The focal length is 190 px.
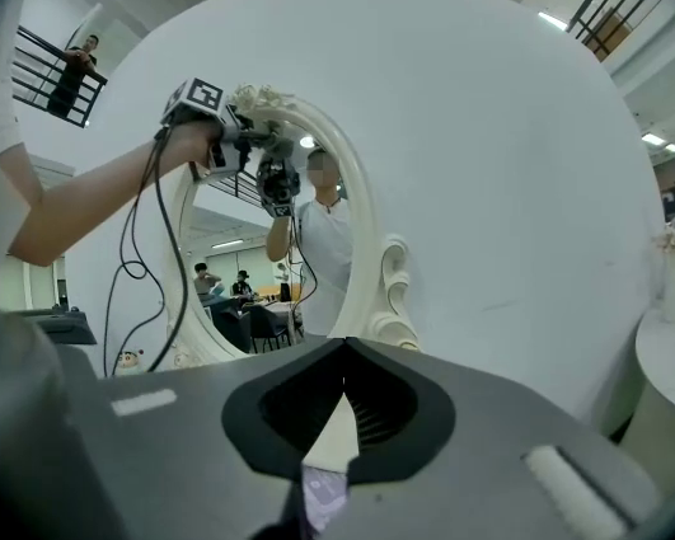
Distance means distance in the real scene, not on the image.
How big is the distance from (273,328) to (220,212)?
2440 mm

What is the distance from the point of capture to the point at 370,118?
0.30 meters

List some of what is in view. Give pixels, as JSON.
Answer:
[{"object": "mirror", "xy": [361, 245]}]

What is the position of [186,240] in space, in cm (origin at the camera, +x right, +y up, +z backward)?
(-40.6, 6.9, -44.1)

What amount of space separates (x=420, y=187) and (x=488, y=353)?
347 millimetres

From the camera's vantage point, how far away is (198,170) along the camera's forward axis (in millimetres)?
246

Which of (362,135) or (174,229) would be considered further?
(174,229)

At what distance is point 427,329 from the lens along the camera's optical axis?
0.32m

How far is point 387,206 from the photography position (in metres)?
0.31

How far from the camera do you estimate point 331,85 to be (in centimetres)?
30.7

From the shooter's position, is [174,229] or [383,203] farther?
[174,229]

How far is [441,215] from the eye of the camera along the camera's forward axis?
0.980 ft

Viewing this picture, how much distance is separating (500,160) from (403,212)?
23.7cm

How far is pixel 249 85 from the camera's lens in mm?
314

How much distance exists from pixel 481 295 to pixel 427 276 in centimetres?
11.1

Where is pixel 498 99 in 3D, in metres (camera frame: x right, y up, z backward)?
(0.365, 0.377, -0.250)

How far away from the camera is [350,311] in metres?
0.33
